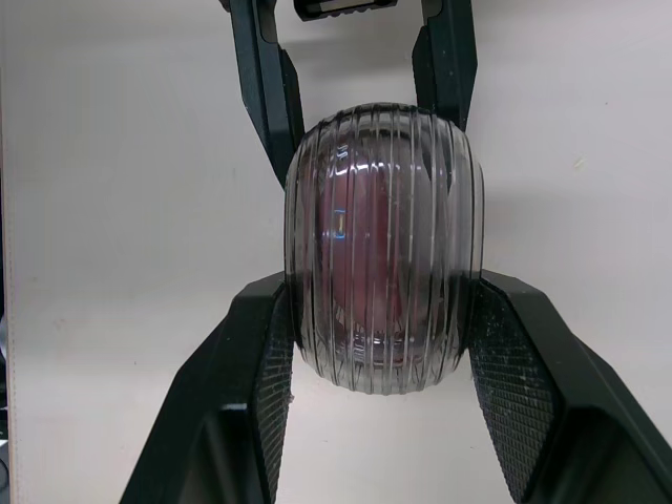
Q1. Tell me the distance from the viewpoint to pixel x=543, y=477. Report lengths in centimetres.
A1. Roughly 6 cm

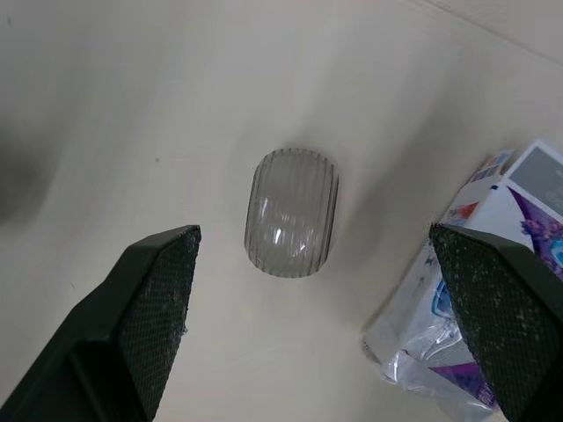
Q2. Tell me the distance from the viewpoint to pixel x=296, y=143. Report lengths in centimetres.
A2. Roughly 18 cm

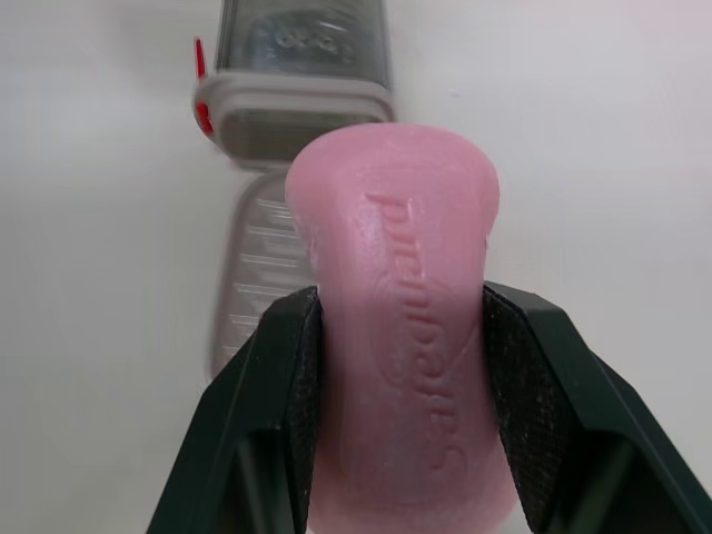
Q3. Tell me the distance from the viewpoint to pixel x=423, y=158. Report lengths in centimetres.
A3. Roughly 9 cm

